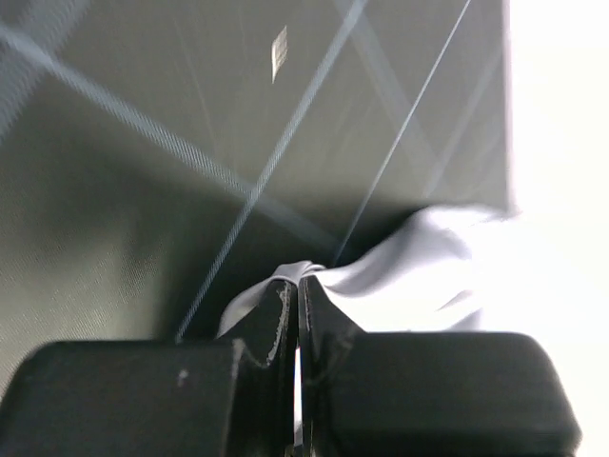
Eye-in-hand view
Which is farther out, the point at column 113, row 19 or the point at column 577, row 56?
Answer: The point at column 577, row 56
Which is farther out, the point at column 496, row 129 or the point at column 94, row 154?
Answer: The point at column 496, row 129
Estimate the distance between the camera and the point at column 24, row 327.
Answer: 128 millimeters
please estimate depth for the point at column 44, row 70
Answer: 109 millimeters
What distance is the point at column 25, row 275 from the camera at?
Answer: 123 millimeters
